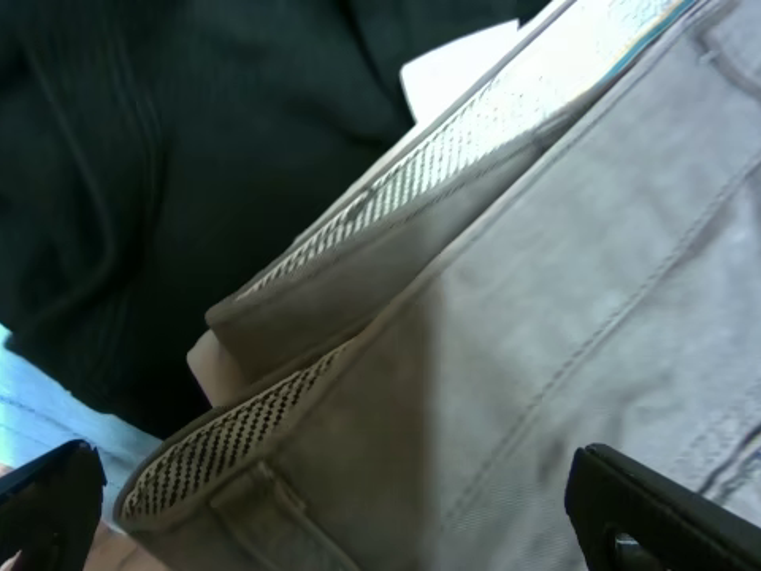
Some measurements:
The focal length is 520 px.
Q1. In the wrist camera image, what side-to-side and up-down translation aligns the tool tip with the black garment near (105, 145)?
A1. left by 51 mm, then up by 52 mm

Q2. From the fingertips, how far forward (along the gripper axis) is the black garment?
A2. approximately 44 mm

